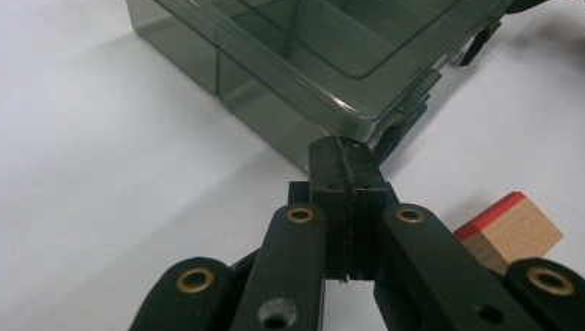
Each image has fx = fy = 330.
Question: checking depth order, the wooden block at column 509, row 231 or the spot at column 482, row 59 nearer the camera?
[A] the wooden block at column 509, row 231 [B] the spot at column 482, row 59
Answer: [A]

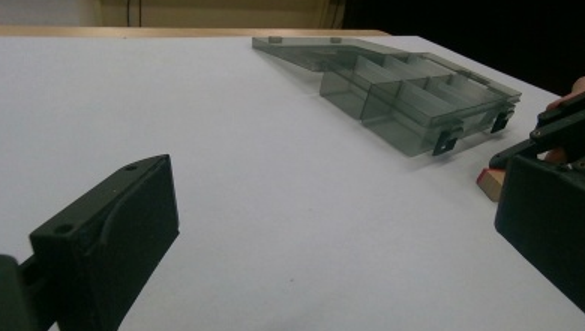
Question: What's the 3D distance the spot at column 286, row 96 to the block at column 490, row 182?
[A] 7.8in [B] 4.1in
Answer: [A]

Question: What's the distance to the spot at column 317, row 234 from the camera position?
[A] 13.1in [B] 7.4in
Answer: [B]

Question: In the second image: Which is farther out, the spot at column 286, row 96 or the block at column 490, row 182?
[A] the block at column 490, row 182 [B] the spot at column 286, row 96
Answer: [B]

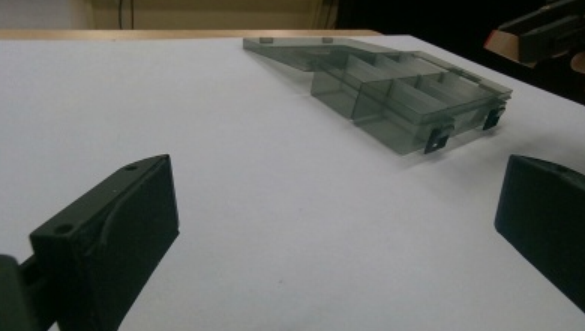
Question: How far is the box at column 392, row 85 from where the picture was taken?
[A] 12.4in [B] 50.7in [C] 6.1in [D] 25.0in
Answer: [A]

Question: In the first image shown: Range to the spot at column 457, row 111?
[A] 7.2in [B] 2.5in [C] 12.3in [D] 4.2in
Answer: [A]

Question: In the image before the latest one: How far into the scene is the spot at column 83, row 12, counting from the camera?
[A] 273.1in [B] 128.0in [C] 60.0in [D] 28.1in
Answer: [C]

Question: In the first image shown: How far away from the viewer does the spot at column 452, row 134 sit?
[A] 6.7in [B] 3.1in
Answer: [A]

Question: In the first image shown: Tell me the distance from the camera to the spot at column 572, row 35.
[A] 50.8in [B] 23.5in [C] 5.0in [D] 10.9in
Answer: [D]

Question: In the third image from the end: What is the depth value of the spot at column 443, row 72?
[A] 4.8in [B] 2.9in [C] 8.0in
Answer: [C]

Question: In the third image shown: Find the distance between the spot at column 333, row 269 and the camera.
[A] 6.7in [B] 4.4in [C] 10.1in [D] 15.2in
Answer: [A]

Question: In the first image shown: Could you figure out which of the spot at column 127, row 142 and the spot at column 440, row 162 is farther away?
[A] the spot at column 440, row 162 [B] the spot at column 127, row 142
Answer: [A]

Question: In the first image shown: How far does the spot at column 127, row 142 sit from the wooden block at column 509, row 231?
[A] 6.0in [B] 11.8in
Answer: [A]

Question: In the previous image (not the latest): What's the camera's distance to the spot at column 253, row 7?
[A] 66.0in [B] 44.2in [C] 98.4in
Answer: [A]

